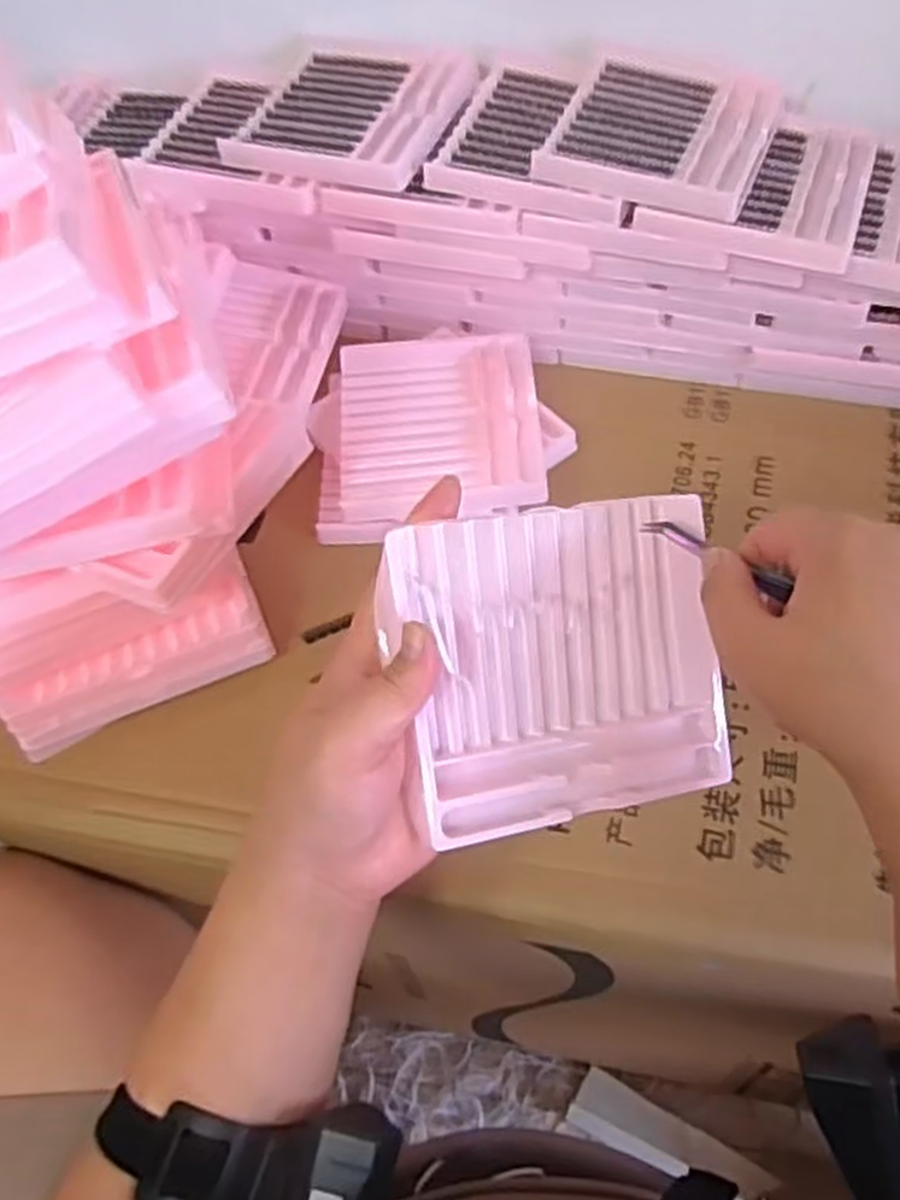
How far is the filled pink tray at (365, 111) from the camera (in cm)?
63.9
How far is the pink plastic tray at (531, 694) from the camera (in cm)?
40.2
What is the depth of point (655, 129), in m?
0.594
